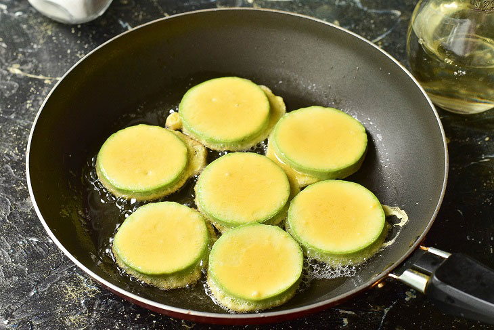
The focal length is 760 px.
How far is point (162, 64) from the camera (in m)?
0.590
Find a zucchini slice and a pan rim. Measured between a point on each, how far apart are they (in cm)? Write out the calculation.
Zucchini slice: pixel (147, 162), depth ≈ 53.5 cm
Pan rim: pixel (235, 316), depth ≈ 42.7 cm
Difference across the image ≈ 10.7 cm
Depth difference = 53.5 − 42.7 = 10.8 cm
Total distance = √(difference across the image² + depth difference²) = √(10.7² + 10.8²) = 15.2 cm
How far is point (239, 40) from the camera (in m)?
0.595
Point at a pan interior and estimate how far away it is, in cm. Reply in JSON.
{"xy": [261, 60], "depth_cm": 59.7}
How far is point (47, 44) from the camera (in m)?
0.636
